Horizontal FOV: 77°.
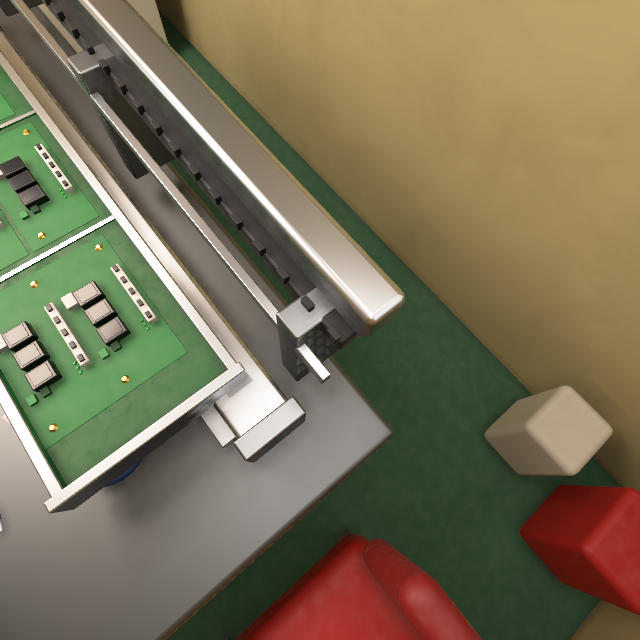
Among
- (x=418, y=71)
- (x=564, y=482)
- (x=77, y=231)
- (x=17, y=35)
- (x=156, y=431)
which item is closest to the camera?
(x=156, y=431)

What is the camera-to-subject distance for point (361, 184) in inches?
76.52

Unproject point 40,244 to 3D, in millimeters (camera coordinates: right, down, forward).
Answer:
(-666, -180, 948)

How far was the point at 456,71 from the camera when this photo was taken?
1.18 m

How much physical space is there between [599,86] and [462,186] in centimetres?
53.3

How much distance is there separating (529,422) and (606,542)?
1.325ft

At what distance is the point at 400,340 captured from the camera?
1.90 metres

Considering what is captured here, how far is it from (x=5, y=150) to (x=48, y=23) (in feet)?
2.48

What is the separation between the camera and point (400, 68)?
4.399 feet

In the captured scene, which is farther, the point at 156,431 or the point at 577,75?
the point at 577,75

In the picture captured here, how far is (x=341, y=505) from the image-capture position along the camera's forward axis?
1630 mm

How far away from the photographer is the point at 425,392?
5.963 ft

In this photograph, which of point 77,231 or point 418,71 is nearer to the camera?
point 77,231

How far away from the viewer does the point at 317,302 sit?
66.2cm

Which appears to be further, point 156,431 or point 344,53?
point 344,53

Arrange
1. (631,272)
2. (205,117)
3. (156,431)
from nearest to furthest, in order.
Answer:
(205,117)
(156,431)
(631,272)

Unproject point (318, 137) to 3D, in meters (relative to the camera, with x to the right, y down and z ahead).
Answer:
(-0.008, -0.919, 2.003)

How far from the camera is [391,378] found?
1.83 m

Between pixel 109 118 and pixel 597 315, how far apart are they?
148.1 centimetres

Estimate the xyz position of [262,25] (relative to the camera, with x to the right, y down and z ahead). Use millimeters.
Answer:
(-263, -1348, 1822)

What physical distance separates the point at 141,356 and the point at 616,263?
128.8 centimetres

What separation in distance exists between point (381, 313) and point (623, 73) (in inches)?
32.73

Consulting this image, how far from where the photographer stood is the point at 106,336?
0.85 m
